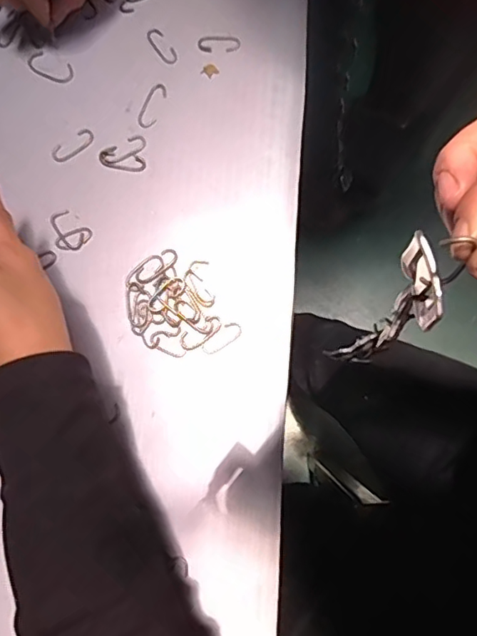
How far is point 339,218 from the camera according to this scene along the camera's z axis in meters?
1.09

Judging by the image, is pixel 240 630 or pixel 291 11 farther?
pixel 291 11

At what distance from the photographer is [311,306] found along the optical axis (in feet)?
3.84

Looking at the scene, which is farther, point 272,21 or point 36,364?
point 272,21

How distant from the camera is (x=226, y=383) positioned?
0.37 m

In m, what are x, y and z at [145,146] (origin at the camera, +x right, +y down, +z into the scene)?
(-0.068, -0.126, 0.400)

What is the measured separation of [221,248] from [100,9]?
214 millimetres

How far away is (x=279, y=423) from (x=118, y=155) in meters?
0.22

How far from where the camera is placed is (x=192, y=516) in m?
0.35

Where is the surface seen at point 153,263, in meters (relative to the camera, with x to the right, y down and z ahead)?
(-0.059, -0.038, 0.385)

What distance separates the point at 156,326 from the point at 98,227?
8.5 cm

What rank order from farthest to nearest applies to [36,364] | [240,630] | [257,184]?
[257,184] → [240,630] → [36,364]

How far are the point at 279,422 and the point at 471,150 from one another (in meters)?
0.22

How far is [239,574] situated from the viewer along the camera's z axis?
35.1 cm

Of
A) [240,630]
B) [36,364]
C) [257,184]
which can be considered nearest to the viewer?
[36,364]

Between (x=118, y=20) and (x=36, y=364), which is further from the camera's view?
(x=118, y=20)

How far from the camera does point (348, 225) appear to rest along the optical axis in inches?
43.92

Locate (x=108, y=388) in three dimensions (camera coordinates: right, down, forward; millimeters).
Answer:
(-87, 48, 374)

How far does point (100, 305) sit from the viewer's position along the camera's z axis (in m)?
0.38

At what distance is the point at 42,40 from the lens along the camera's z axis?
16.36 inches

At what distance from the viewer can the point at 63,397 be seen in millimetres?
273

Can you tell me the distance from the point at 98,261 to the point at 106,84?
0.448 feet

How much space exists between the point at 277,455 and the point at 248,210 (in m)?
0.17
